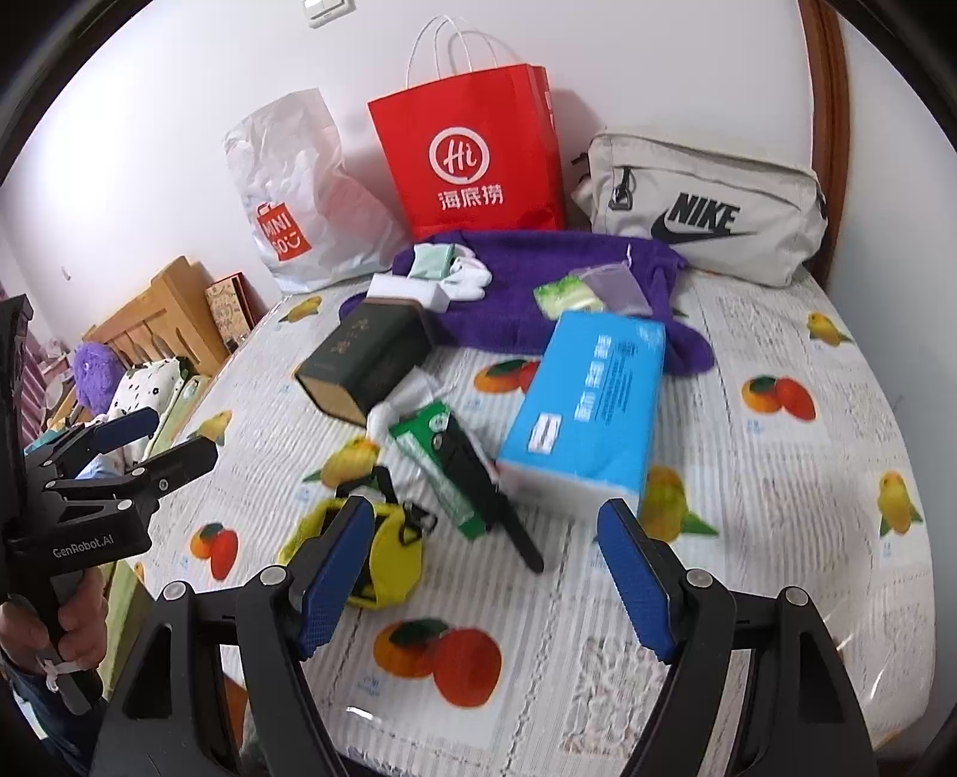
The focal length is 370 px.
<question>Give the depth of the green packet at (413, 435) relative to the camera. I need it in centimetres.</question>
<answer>30.6 cm</answer>
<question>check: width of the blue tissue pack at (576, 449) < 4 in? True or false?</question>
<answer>true</answer>
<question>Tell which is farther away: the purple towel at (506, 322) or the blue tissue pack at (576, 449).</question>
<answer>the purple towel</answer>
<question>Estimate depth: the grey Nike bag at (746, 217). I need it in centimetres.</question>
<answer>32.4 cm</answer>
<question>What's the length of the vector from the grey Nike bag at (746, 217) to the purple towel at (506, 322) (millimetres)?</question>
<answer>338 mm</answer>
